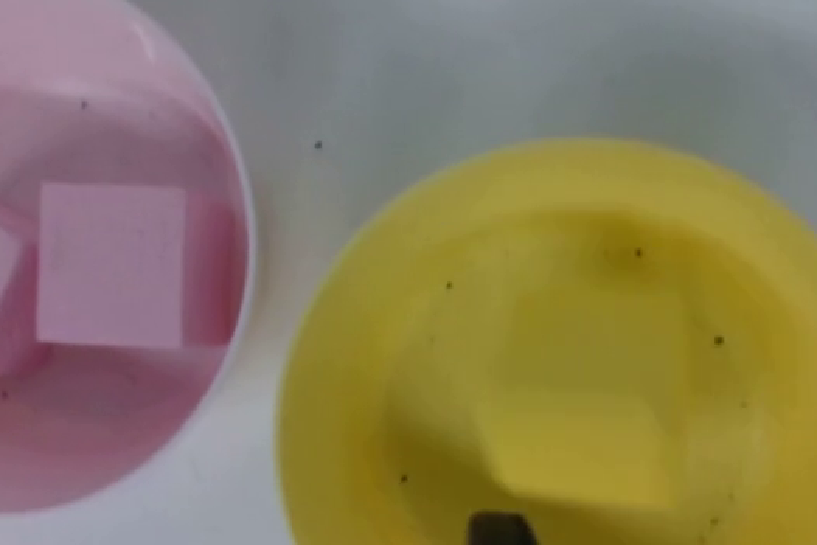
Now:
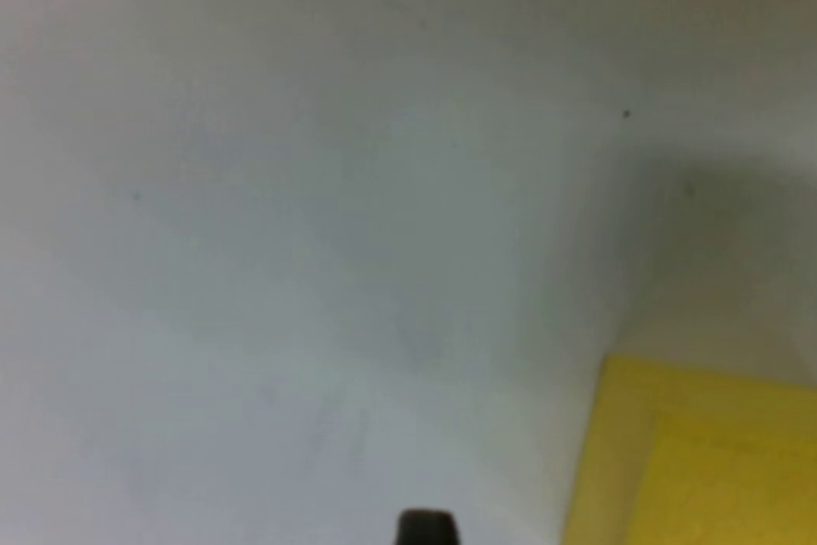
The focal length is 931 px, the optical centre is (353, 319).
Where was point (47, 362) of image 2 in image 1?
out of view
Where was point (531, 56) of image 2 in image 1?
out of view
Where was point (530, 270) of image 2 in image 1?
out of view
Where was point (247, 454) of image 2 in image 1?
out of view
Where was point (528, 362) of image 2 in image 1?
out of view
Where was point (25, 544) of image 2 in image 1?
out of view
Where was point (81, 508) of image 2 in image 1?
out of view
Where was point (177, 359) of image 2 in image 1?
out of view
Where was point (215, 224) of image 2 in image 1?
out of view
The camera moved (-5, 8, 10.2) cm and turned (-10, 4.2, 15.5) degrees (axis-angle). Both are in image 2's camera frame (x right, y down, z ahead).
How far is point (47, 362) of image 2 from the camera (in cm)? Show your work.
Match in image 1: out of view, so can't triangulate
Depth by eye ≈ 16.2 cm
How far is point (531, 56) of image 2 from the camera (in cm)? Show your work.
Match in image 1: out of view, so can't triangulate
Depth by eye ≈ 14.9 cm
